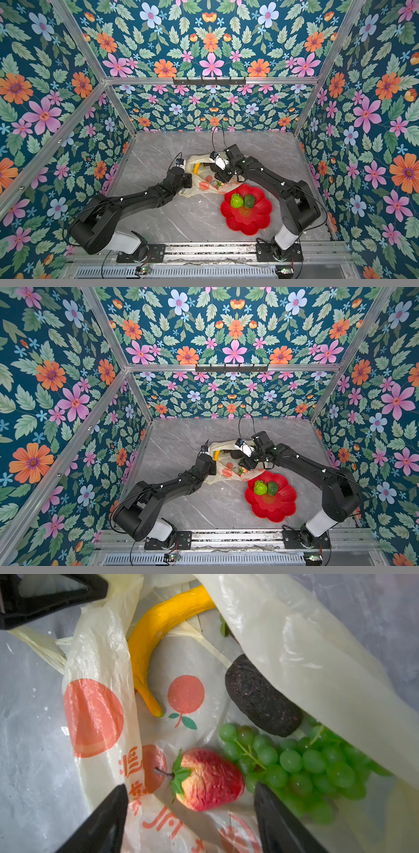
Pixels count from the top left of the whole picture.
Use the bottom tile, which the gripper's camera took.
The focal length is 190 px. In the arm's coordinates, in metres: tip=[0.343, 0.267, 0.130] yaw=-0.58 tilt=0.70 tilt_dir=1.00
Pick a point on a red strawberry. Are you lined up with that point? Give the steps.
Red strawberry: pixel (208, 779)
Spot straight below the gripper: (188, 769)
Gap right in the picture ≈ 0.019 m
Gap up in the picture ≈ -0.008 m
Picture right, in the arm's axes = (cos(yaw), sin(yaw)) = (cos(-0.58), sin(-0.58)) = (0.836, -0.548)
Picture up, in the arm's axes = (-sin(yaw), cos(yaw)) = (0.548, 0.836)
Move = gap right · picture right + gap up · picture up = 0.019 · (0.836, -0.548) + (-0.008) · (0.548, 0.836) = (0.011, -0.017) m
Target = tip + move = (0.343, 0.267) + (0.011, -0.017) = (0.354, 0.250) m
Length of the move = √(0.011² + (-0.017)²) = 0.02025 m
Lined up (within 0.02 m)? 0.02025 ≥ 0.02, so no
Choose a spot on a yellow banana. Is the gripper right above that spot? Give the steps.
Yellow banana: pixel (164, 623)
Spot straight below the gripper: (188, 769)
Gap right in the picture ≈ -0.025 m
Gap up in the picture ≈ 0.141 m
Picture right, in the arm's axes = (cos(yaw), sin(yaw)) = (cos(-0.58), sin(-0.58)) = (0.836, -0.548)
Picture up, in the arm's axes = (-sin(yaw), cos(yaw)) = (0.548, 0.836)
Move = gap right · picture right + gap up · picture up = -0.025 · (0.836, -0.548) + 0.141 · (0.548, 0.836) = (0.056, 0.132) m
Target = tip + move = (0.343, 0.267) + (0.056, 0.132) = (0.399, 0.399) m
Length of the move = √(0.056² + 0.132²) = 0.143 m
Lined up (within 0.02 m)? 0.143 ≥ 0.02, so no
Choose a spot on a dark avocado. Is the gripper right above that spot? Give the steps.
Dark avocado: pixel (261, 696)
Spot straight below the gripper: (188, 769)
Gap right in the picture ≈ 0.067 m
Gap up in the picture ≈ 0.060 m
Picture right, in the arm's axes = (cos(yaw), sin(yaw)) = (cos(-0.58), sin(-0.58)) = (0.836, -0.548)
Picture up, in the arm's axes = (-sin(yaw), cos(yaw)) = (0.548, 0.836)
Move = gap right · picture right + gap up · picture up = 0.067 · (0.836, -0.548) + 0.060 · (0.548, 0.836) = (0.089, 0.013) m
Target = tip + move = (0.343, 0.267) + (0.089, 0.013) = (0.432, 0.280) m
Length of the move = √(0.089² + 0.013²) = 0.090 m
Lined up (within 0.02 m)? 0.090 ≥ 0.02, so no
